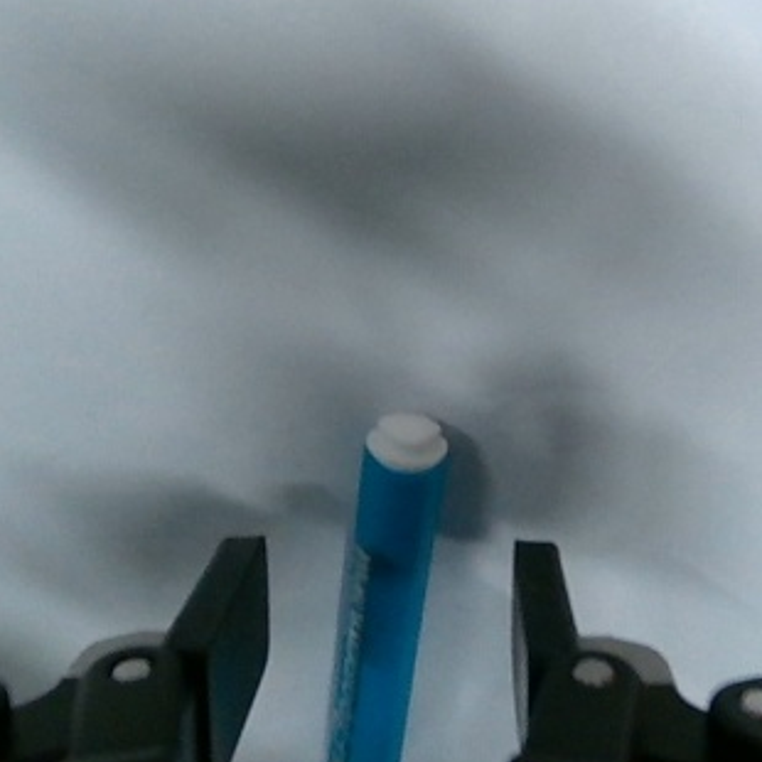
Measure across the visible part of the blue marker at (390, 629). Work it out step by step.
Actual size ≈ 1.6 cm
Opposite edges: (339, 621), (419, 634)
Apparent size = √((419 − 339)² + (634 − 621)²) = 81 px
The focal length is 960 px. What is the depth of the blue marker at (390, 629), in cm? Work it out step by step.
Depth = focal length × actual size ÷ apparent size = 960 × 1.6 ÷ 81 = 19.0 cm
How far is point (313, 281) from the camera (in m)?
0.17
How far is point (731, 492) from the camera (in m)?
0.19
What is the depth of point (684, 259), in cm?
17.6
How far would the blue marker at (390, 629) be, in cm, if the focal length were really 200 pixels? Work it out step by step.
Depth = focal length × actual size ÷ apparent size = 200 × 1.6 ÷ 81 = 4.0 cm
